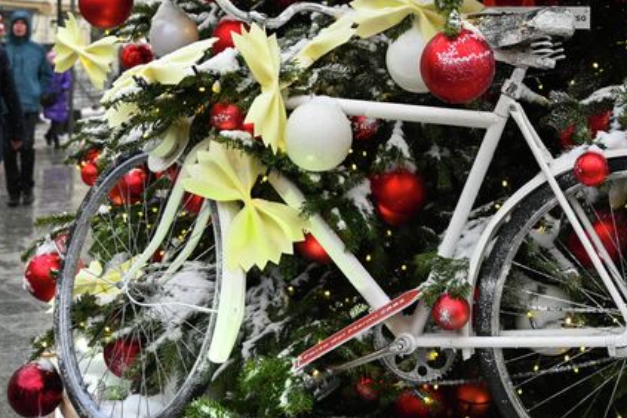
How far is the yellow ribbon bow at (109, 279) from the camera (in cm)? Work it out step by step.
Edges: (76, 274), (138, 274)
Real span ≈ 18.2 cm
Span in pixels = 138 − 76 = 62 px
Focal length ≈ 940 px
Depth = focal length × real span ÷ span in pixels = 940 × 18.2 ÷ 62 = 275.9 cm
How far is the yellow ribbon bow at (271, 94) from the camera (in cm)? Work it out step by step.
Edges: (255, 24), (273, 151)
Real span ≈ 30.2 cm
Span in pixels = √((273 − 255)² + (151 − 24)²) = 128 px
Depth = focal length × real span ÷ span in pixels = 940 × 30.2 ÷ 128 = 221.8 cm
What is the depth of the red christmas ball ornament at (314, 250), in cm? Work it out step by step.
Edges: (305, 235), (329, 262)
Real span ≈ 9.2 cm
Span in pixels = √((329 − 305)² + (262 − 235)²) = 36 px
Depth = focal length × real span ÷ span in pixels = 940 × 9.2 ÷ 36 = 240.2 cm
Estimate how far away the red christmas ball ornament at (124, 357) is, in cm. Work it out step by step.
Edges: (121, 337), (121, 377)
Real span ≈ 12.0 cm
Span in pixels = 377 − 337 = 40 px
Depth = focal length × real span ÷ span in pixels = 940 × 12.0 ÷ 40 = 282.0 cm
